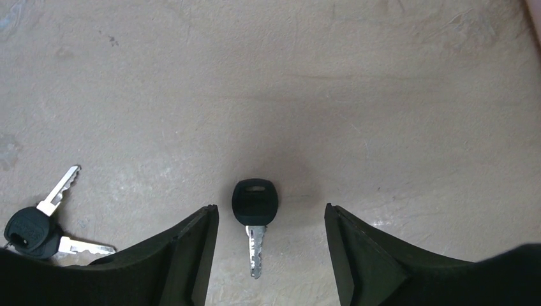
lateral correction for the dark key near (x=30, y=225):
left
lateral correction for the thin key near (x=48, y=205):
left
